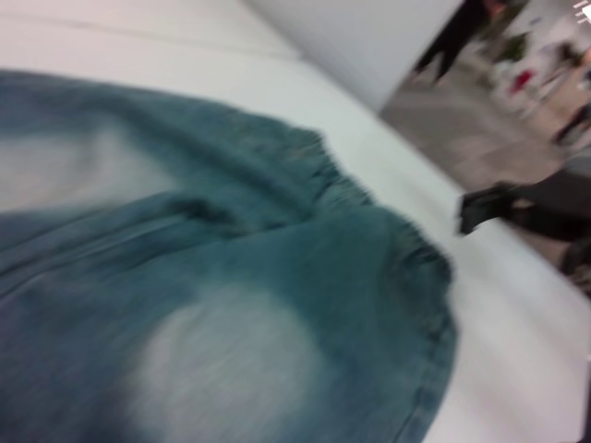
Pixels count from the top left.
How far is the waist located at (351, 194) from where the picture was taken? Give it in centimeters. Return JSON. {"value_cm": 55.5}
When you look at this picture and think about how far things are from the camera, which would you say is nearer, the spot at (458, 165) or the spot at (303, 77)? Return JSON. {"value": "spot at (303, 77)"}
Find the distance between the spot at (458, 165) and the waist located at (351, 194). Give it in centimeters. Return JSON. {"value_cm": 289.5}
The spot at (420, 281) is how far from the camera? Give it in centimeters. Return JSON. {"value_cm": 51.6}
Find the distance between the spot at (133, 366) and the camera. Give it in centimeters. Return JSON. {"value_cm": 26.7}
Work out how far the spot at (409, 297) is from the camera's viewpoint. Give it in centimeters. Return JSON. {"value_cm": 48.4}
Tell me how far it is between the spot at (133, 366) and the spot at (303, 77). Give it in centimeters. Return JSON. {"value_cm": 65.1}
